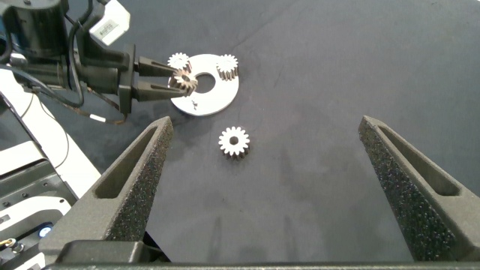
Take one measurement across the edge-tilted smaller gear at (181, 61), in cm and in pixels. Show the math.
Actual size ≈ 4.1 cm
Edges: (170, 57), (190, 64)
Apparent size = √((190 − 170)² + (64 − 57)²) = 21 px
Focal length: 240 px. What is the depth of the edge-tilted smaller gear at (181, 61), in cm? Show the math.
Depth = focal length × actual size / apparent size = 240 × 4.1 / 21 = 46.9 cm
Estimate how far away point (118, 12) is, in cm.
27.9
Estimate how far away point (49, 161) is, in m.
0.464
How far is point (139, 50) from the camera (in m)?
0.519
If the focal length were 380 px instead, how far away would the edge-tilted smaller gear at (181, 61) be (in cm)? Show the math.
Depth = focal length × actual size / apparent size = 380 × 4.1 / 21 = 74.2 cm
